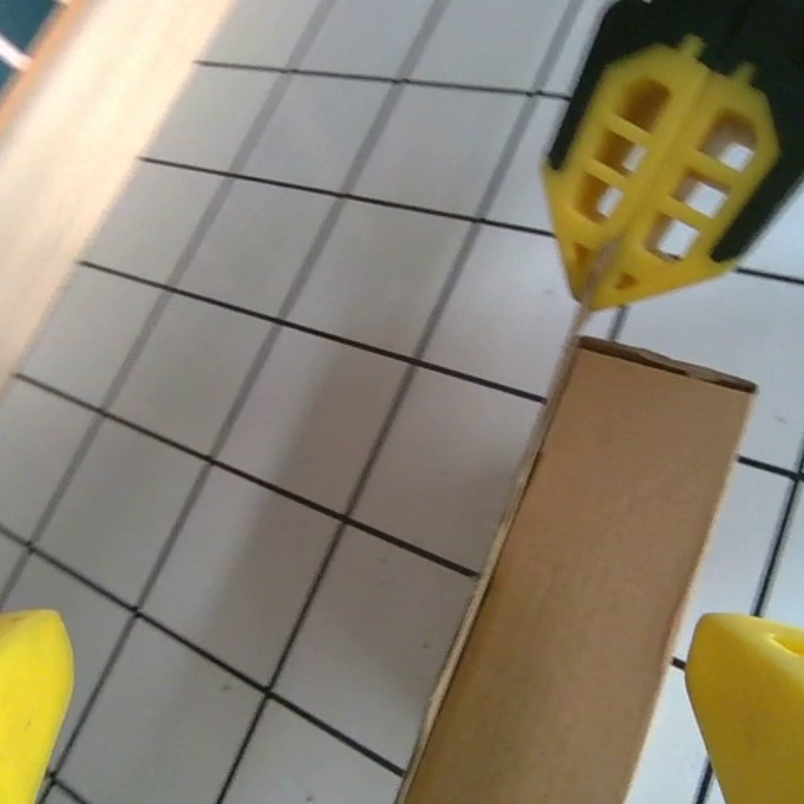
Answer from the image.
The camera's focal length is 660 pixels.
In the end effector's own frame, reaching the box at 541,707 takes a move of 43 millimeters right, 73 millimeters down and 49 millimeters forward.
